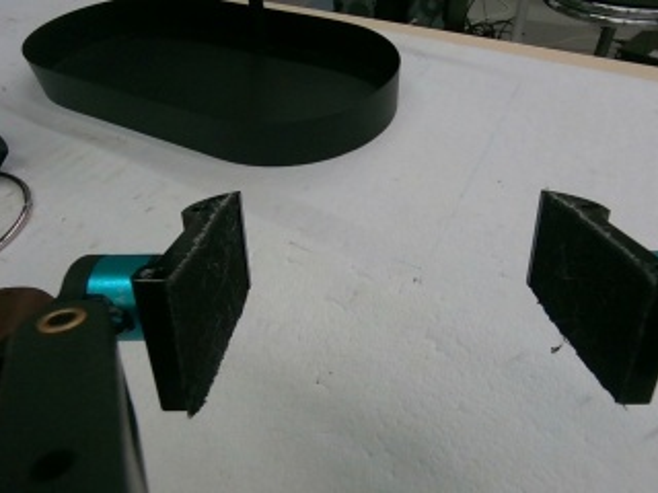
- How far is the black oval tray at (309, 144) away from pixel (5, 317)? In centimeters, please.
= 16.2
- please estimate depth for pixel (560, 167)
In centimeters, please.
= 25.1
- Distance from camera: which is greater, pixel (373, 327) or the black oval tray at (309, 144)?
= black oval tray at (309, 144)
